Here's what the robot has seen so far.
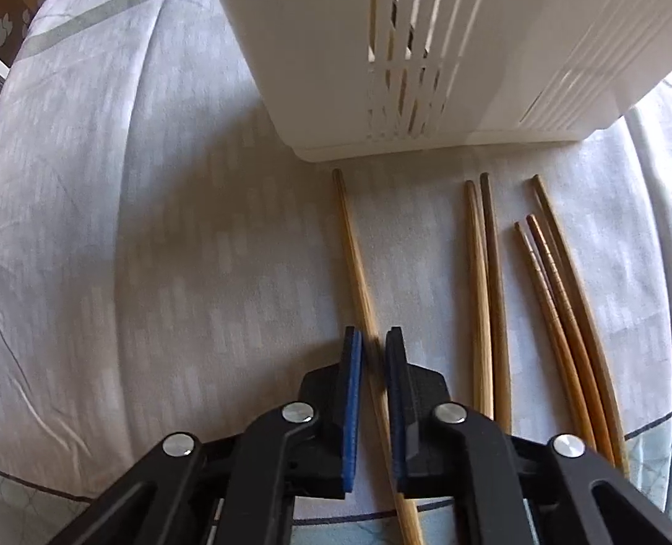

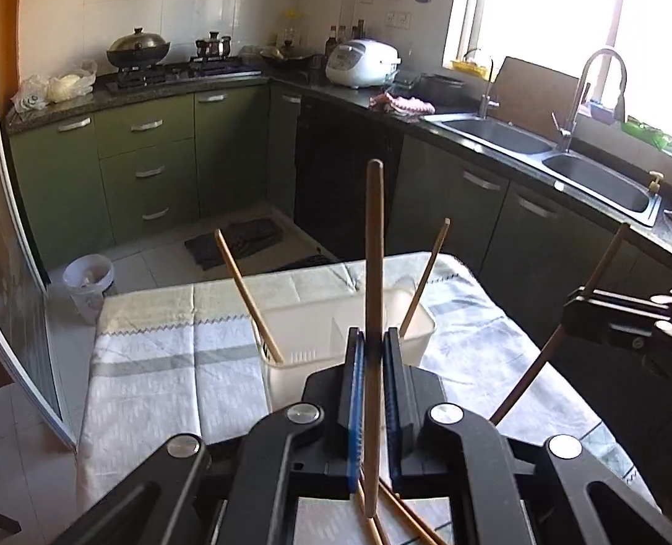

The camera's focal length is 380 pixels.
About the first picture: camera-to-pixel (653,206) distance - 0.13 meters
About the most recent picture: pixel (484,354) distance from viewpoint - 0.49 meters
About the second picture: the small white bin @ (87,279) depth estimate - 1.35 meters
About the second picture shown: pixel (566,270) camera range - 0.87 meters
